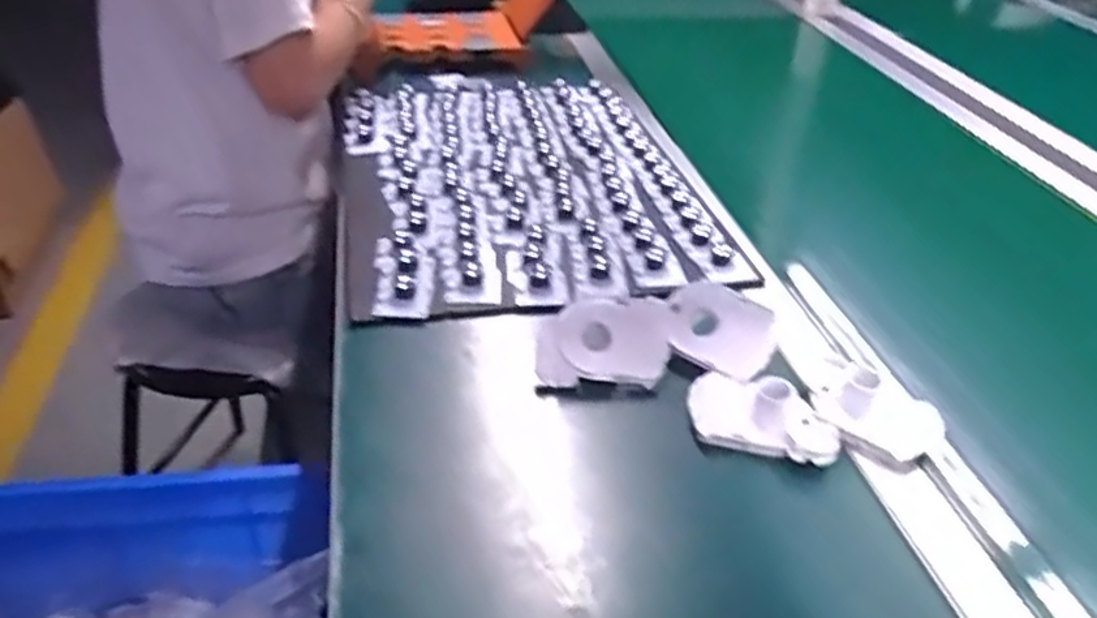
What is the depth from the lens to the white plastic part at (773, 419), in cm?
59.4
